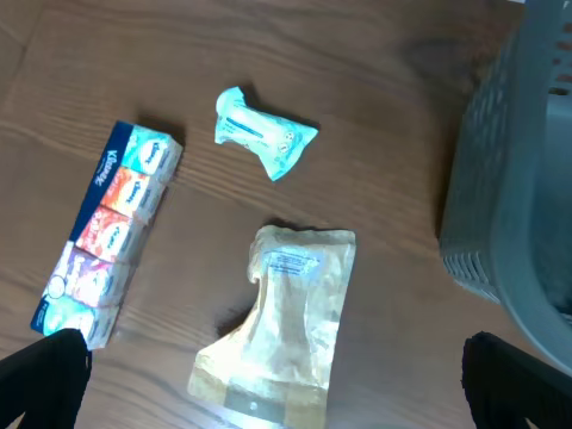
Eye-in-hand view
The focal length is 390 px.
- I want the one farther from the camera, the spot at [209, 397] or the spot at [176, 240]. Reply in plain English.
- The spot at [176, 240] sits farther back.
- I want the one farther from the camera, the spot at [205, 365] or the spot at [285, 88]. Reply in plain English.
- The spot at [285, 88] sits farther back.
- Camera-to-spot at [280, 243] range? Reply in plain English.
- It's roughly 433 millimetres from the lens.
